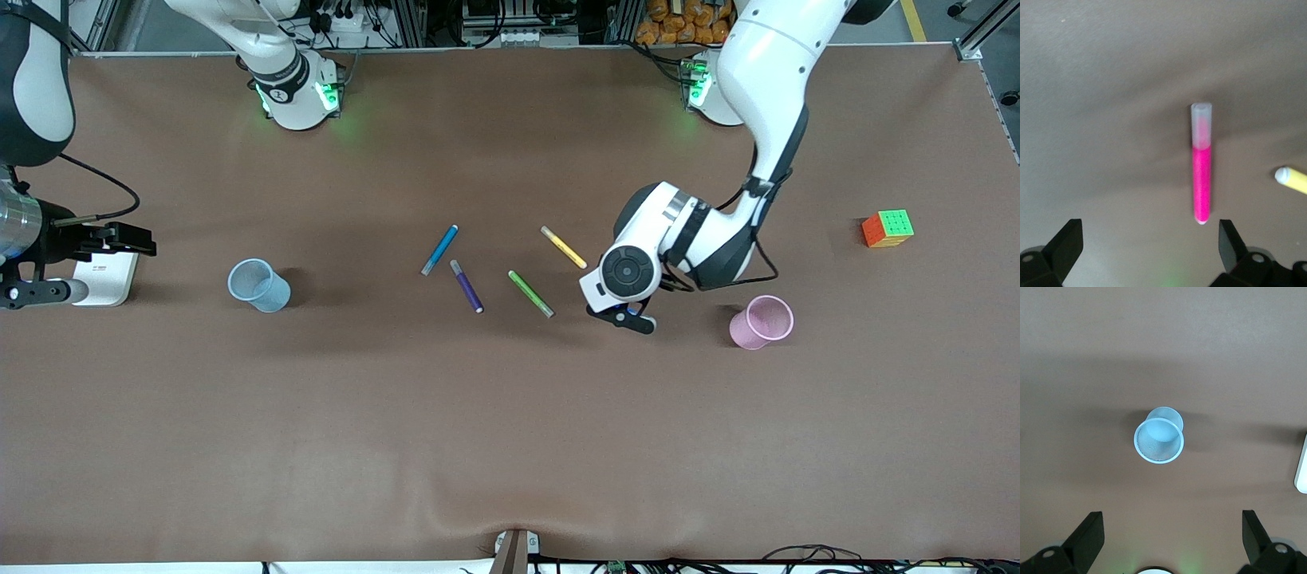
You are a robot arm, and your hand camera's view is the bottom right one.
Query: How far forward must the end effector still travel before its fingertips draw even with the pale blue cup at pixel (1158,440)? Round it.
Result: Still 36 centimetres.
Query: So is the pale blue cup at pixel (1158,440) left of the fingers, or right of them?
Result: From what I can see, left.
